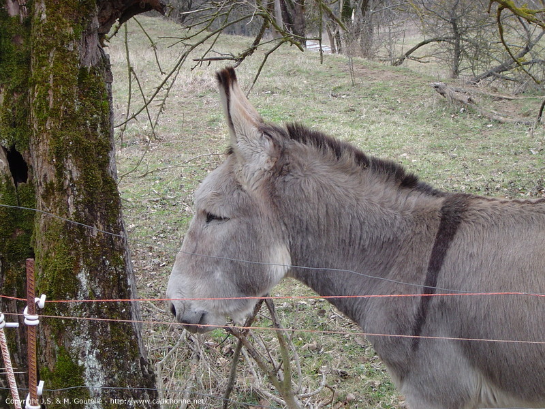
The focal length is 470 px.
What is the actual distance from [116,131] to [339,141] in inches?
344

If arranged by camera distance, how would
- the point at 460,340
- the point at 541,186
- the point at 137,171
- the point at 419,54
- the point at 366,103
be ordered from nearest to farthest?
the point at 460,340 → the point at 541,186 → the point at 137,171 → the point at 366,103 → the point at 419,54

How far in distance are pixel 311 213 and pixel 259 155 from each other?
43 cm

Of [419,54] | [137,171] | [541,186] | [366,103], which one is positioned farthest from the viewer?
[419,54]

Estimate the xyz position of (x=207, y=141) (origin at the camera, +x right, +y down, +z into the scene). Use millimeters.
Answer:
(-1440, -1395, 10508)

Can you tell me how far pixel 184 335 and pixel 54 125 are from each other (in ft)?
6.50

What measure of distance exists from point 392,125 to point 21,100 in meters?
9.99

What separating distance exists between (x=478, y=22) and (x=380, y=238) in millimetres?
16081

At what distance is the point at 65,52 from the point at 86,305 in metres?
1.33

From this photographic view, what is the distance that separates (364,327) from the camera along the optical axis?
2.59m

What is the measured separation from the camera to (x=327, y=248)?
2.64 meters

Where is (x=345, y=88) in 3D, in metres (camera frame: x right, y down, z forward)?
(2.29, -3.61, 14.86)

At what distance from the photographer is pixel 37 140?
2479 mm

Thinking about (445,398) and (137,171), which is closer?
(445,398)

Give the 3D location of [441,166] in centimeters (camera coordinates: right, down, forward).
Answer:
(313, -70, 877)

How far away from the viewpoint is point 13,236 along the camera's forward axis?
2664 mm

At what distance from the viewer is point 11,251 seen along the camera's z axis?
104 inches

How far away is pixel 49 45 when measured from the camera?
2.47m

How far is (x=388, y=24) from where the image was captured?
20328 millimetres

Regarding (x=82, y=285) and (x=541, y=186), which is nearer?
(x=82, y=285)

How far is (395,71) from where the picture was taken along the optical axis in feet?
54.0

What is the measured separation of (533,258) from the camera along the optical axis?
2.21 meters

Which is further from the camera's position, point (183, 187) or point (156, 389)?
point (183, 187)
